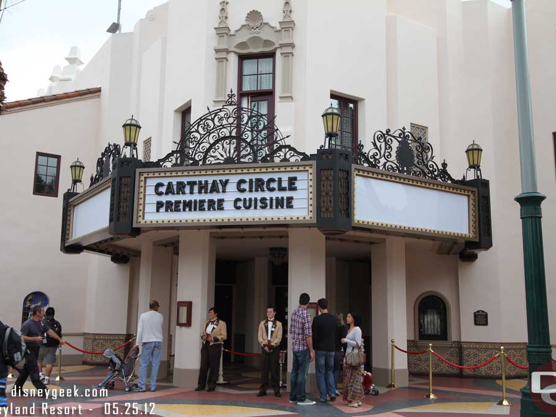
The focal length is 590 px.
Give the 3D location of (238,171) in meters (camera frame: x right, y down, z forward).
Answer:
(-0.82, -0.77, 12.33)

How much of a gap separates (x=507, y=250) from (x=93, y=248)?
11.6 metres

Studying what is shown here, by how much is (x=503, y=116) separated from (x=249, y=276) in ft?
31.3

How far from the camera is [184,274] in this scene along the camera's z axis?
45.8 ft

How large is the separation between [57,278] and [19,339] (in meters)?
12.3

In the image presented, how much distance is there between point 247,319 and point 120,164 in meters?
8.91

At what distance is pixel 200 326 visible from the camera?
13537 mm

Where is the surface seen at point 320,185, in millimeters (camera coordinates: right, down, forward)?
(856, -465, 11802)

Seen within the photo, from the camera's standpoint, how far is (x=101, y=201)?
46.5 feet

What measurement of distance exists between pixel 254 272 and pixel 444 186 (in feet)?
26.5

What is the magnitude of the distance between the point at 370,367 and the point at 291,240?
5.99 metres

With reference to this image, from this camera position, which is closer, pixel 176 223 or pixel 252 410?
pixel 252 410

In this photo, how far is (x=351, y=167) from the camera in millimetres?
12071

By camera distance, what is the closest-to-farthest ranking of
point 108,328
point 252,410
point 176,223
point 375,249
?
1. point 252,410
2. point 176,223
3. point 375,249
4. point 108,328

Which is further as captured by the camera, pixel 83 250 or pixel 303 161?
pixel 83 250

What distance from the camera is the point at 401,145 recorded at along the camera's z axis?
44.0 feet

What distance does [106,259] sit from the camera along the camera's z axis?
19.5 m

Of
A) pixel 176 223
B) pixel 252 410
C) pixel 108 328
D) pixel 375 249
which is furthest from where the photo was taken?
pixel 108 328

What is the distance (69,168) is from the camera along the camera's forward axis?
1963cm

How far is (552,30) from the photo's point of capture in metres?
16.8

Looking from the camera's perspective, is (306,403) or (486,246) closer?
(306,403)

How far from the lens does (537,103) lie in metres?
16.9

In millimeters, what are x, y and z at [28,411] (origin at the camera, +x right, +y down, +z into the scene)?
(-4152, 3378, 9789)
